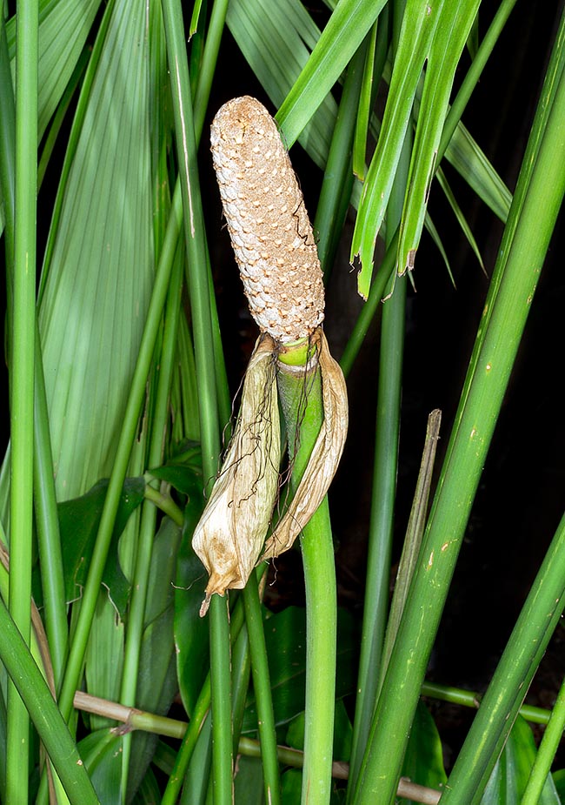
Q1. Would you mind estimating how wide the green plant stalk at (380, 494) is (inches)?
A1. ~0.5 in.

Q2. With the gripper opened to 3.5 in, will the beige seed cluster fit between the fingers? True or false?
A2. True.

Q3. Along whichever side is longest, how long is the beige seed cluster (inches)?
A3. ~4.5 in.

